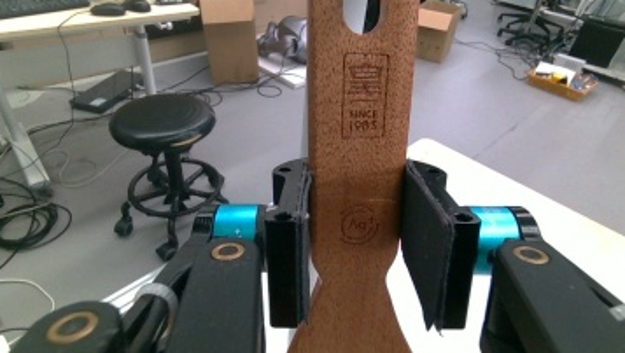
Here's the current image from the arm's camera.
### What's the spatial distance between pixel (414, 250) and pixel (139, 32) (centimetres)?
Around 189.3 cm, point to point.

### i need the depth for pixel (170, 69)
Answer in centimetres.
248.5 cm.

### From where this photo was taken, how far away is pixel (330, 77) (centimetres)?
8.6 cm or so.

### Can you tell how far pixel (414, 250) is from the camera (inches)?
About 3.5 in from the camera.

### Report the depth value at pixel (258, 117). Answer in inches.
It's about 82.2 in away.

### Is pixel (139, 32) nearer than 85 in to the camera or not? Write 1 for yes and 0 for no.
1

